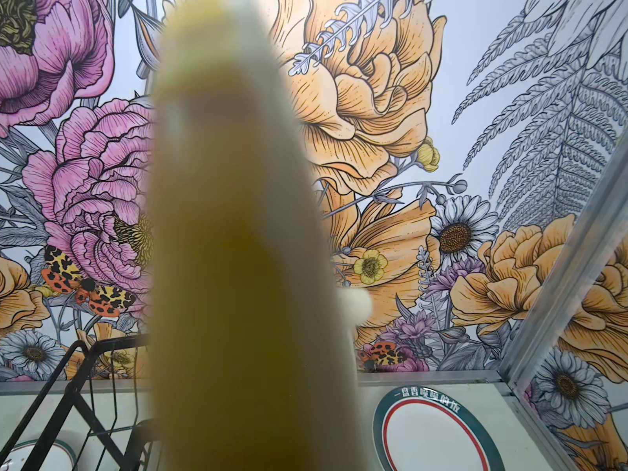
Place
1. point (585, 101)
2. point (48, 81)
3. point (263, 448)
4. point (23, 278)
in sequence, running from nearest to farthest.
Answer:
point (263, 448), point (48, 81), point (585, 101), point (23, 278)

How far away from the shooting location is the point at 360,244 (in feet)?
1.474

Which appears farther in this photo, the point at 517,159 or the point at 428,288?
the point at 428,288

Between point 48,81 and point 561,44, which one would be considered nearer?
point 48,81

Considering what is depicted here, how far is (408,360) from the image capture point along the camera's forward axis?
578 mm

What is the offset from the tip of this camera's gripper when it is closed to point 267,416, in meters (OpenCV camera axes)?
(-0.024, 0.057, 0.077)

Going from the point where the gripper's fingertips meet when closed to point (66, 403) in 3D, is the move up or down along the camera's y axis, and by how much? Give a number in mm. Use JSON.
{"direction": "down", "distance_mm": 100}

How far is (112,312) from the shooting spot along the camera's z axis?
46.4cm

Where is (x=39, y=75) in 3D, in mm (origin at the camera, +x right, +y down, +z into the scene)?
(-341, -186, 316)

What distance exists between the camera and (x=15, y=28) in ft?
0.975

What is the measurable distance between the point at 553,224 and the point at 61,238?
804mm

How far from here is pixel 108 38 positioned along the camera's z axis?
30.9 cm

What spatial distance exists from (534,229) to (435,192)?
0.628 ft

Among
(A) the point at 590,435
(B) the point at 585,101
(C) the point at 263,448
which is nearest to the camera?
(C) the point at 263,448

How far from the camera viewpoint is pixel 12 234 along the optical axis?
390 millimetres

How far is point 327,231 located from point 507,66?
0.304 m

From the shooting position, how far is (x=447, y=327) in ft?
1.785

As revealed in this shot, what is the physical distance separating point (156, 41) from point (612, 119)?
1.983ft

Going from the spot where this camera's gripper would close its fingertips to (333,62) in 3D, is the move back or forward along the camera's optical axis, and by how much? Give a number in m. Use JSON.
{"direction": "forward", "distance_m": 0.252}

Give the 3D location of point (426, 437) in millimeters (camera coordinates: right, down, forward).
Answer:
(194, 327, 453)

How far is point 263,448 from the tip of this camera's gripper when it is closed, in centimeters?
10.3

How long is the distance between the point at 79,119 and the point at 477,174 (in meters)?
0.565

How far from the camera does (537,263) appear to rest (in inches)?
19.46

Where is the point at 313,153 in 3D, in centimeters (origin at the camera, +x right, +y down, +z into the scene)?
(-0.2, -10.8, 38.4)

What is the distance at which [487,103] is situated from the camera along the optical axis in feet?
1.238

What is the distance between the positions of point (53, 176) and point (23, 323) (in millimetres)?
313

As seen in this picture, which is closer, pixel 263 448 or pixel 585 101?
pixel 263 448
